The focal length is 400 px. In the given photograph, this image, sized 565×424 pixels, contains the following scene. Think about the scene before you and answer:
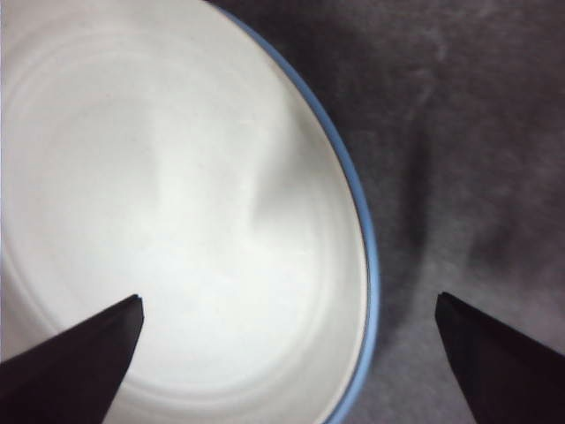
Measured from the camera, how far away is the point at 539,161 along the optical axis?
4.92 inches

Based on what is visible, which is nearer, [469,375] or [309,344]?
[469,375]

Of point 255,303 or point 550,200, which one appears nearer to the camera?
point 550,200

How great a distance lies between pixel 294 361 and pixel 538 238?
4.05 inches

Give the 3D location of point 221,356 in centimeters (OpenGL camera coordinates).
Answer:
(-3.2, -6.7, -18.4)

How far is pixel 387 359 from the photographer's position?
160 millimetres

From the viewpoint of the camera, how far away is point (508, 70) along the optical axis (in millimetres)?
123

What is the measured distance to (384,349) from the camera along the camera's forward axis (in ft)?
0.53

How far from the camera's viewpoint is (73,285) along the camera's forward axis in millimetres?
205

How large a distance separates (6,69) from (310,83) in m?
0.14

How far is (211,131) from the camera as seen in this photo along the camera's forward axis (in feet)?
0.53

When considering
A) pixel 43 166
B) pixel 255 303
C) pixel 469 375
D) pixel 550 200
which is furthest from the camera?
pixel 43 166

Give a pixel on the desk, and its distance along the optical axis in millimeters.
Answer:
[459, 132], 132 millimeters

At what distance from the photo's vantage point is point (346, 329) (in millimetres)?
150

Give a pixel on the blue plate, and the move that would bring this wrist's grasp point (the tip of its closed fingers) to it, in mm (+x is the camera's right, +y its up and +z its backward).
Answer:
[357,213], offset (23, 29, -18)

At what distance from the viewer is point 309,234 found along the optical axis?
6.05 inches

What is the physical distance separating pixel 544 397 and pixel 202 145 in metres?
0.14

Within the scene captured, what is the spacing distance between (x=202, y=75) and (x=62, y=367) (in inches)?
4.34

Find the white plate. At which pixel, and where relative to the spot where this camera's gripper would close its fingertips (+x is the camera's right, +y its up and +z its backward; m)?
(176, 176), offset (-0.051, 0.045, -0.054)

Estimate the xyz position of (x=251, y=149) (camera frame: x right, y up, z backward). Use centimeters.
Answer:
(-1.5, 2.4, -15.7)
